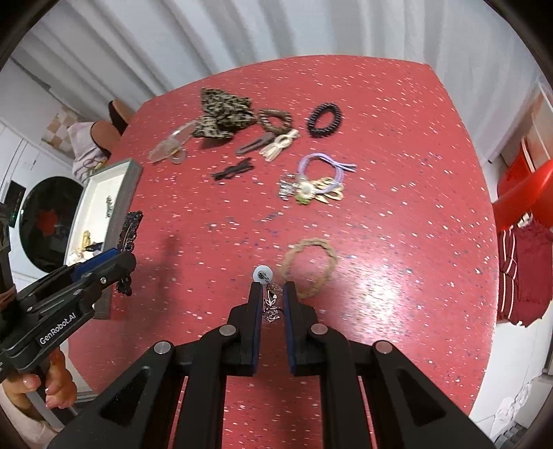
1. What distance separates the point at (373, 301) from the camera?
About 17.4 centimeters
2. Could you estimate how far the point at (169, 157) is from the camera?
About 31.9 centimeters
3. Estimate the distance that separates the point at (373, 301) and the point at (375, 93).
About 29.3 centimeters
4. Along the viewing direction, how far away is the point at (222, 124)?
About 26.1 centimeters
